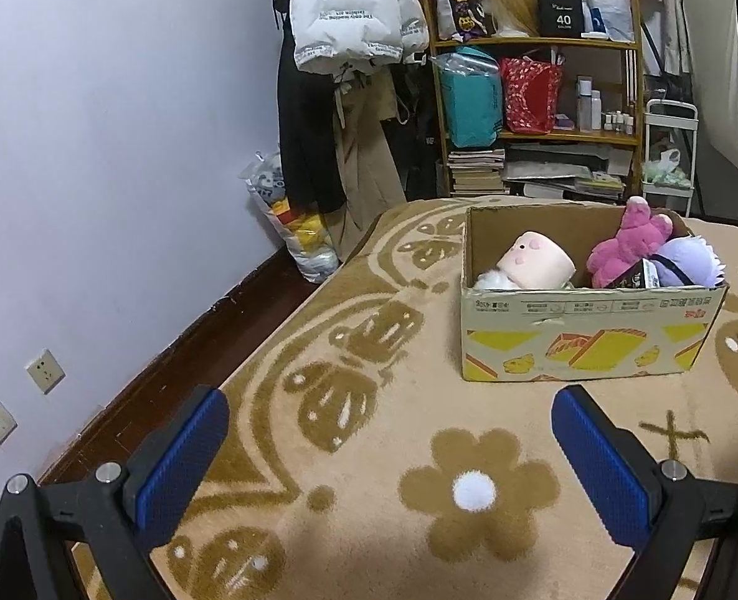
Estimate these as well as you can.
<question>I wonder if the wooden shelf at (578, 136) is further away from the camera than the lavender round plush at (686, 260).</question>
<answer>yes</answer>
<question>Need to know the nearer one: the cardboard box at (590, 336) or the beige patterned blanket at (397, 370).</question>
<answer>the cardboard box</answer>
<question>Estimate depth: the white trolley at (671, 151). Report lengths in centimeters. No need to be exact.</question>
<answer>91 cm</answer>
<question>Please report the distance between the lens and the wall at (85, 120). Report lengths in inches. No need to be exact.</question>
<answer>28 in</answer>
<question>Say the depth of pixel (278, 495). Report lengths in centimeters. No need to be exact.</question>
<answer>29 cm</answer>
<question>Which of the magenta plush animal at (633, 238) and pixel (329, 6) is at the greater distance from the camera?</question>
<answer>pixel (329, 6)</answer>
